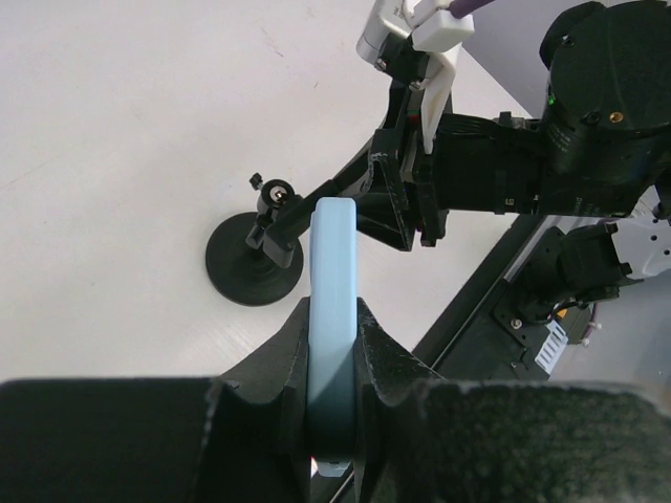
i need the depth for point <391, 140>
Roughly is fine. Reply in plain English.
From the viewpoint of this photo, point <391, 140> is 231 mm away.

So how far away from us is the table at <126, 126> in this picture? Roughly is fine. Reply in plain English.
Along the camera's viewing axis, the table at <126, 126> is 485 mm out.

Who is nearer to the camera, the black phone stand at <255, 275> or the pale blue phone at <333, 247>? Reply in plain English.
Of the black phone stand at <255, 275> and the pale blue phone at <333, 247>, the one in front from the camera's view is the pale blue phone.

